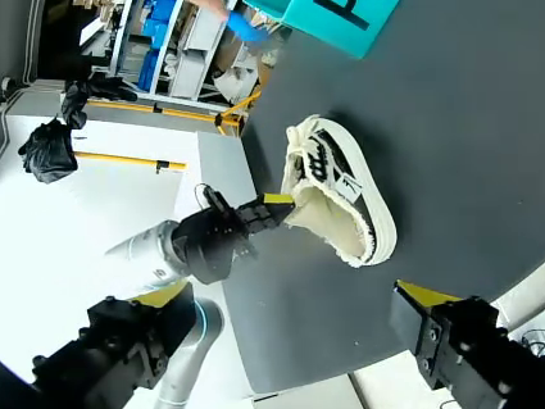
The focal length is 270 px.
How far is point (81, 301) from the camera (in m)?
1.158
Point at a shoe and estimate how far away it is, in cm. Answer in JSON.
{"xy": [327, 178], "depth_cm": 34.1}
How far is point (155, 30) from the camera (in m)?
1.730
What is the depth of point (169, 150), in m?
2.188
